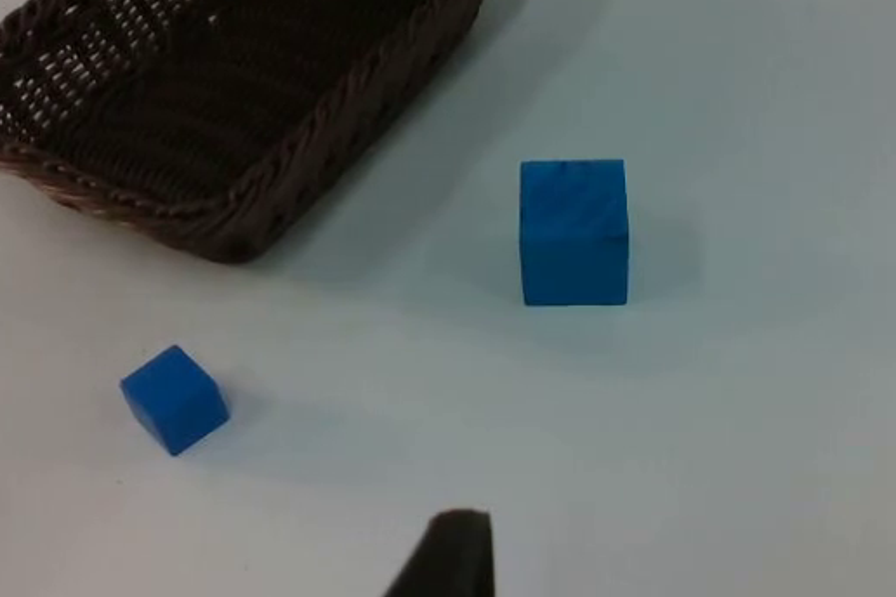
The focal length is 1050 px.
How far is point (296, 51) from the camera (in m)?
0.62
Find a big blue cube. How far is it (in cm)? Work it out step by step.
Position in the image: (575, 233)
Edge pixels: (574, 160), (574, 304)
Apparent size = 304 - 160 = 144 px
True size ≈ 6.8 cm
Distance from the camera = focal length * true size / apparent size = 1050 * 6.8 / 144 = 49.6 cm
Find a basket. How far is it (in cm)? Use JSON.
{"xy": [247, 42], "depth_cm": 62.6}
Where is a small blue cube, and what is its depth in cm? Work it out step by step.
Position in the image: (172, 398)
Edge pixels: (149, 361), (203, 438)
Apparent size = sqrt((203 - 149)^2 + (438 - 361)^2) = 94 px
True size ≈ 4.0 cm
Distance from the camera = focal length * true size / apparent size = 1050 * 4.0 / 94 = 44.7 cm
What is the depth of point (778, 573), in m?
0.41
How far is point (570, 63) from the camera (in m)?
0.63
